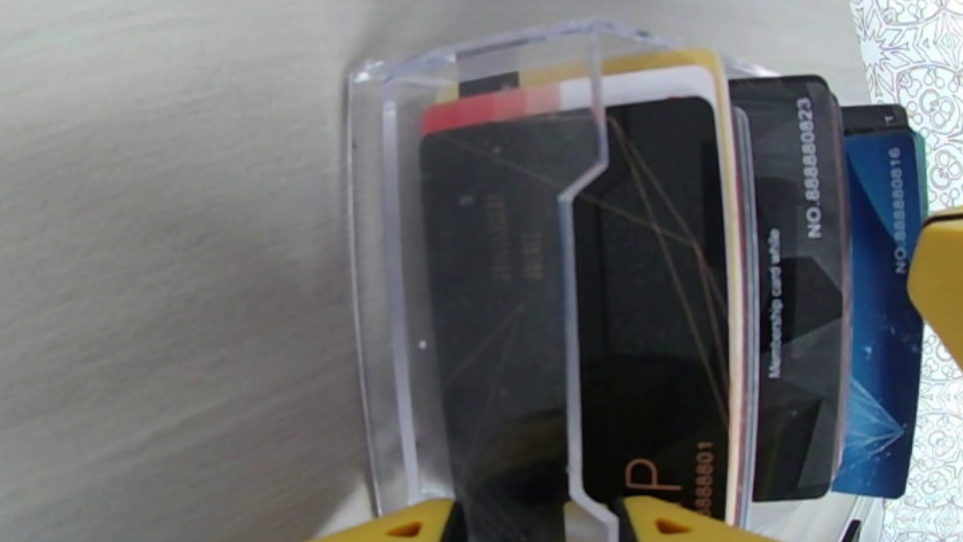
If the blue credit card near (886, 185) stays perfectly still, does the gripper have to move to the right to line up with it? Yes
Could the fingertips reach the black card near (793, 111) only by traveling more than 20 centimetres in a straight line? No
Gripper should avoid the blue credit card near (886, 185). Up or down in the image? Down
